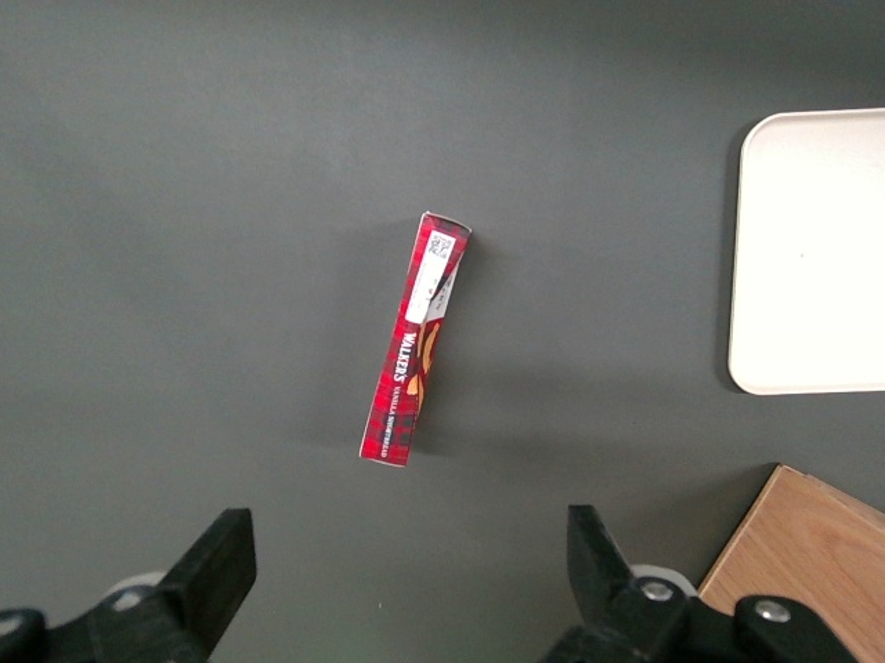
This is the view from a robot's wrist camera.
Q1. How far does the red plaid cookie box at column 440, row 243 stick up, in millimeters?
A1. 105 millimetres

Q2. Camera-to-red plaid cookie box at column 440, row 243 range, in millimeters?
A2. 423 millimetres

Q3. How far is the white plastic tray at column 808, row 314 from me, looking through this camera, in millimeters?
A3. 522 millimetres

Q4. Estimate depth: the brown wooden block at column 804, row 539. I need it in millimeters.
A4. 481 millimetres

